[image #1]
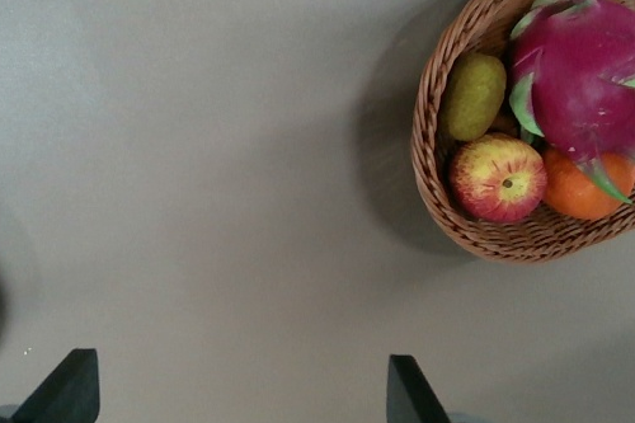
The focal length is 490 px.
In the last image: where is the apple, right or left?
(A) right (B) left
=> A
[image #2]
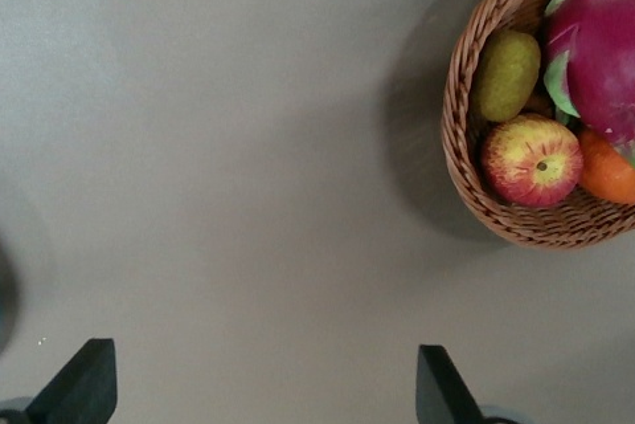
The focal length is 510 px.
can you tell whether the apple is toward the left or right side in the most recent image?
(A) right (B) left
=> A
